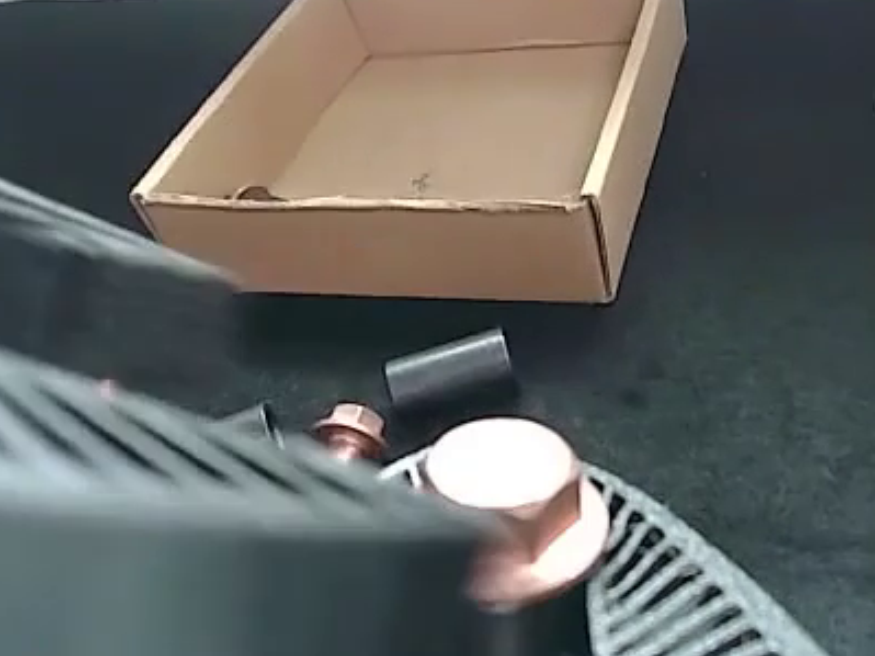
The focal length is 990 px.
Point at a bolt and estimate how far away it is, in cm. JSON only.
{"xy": [351, 433], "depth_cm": 25.8}
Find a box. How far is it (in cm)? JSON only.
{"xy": [444, 130], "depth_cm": 37.5}
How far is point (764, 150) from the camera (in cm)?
33.7
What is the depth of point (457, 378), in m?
0.27
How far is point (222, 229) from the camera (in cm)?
30.3
